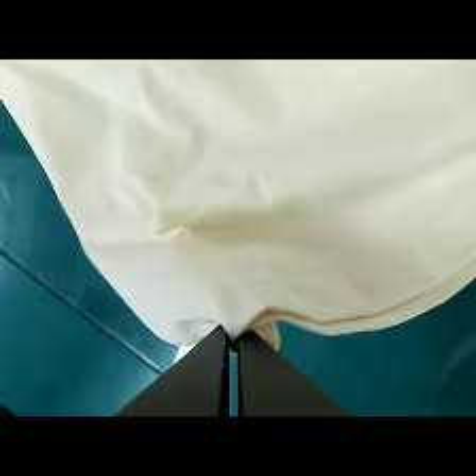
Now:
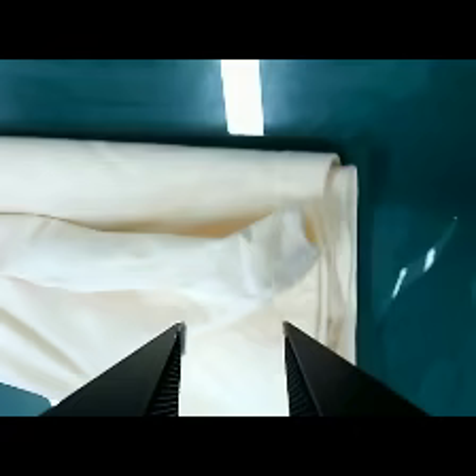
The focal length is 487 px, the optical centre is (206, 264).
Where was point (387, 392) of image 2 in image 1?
on the gripper
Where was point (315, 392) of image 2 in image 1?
on the gripper
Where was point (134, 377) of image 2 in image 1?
on the gripper
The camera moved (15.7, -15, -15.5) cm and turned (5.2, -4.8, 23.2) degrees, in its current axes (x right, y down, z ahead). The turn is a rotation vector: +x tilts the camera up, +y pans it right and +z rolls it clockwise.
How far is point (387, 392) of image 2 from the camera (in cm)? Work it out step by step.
In image 1: it moves with the camera, so can't triangulate
Estimated depth ≈ 11.9 cm
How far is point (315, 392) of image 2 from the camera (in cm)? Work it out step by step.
In image 1: it moves with the camera, so can't triangulate
Estimated depth ≈ 12.8 cm
